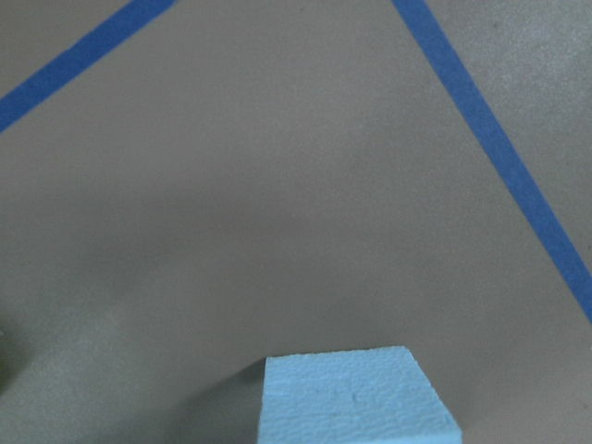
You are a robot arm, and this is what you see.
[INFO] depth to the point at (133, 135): 16.6 centimetres
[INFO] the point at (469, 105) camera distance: 16.5 centimetres
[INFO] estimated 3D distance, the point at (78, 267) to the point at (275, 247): 8.1 centimetres
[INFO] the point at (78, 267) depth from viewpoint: 17.4 centimetres
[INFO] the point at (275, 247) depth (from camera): 17.3 centimetres
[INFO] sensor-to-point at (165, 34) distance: 16.0 centimetres
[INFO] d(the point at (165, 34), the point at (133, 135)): 4.0 centimetres
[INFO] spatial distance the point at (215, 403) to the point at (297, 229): 8.4 centimetres
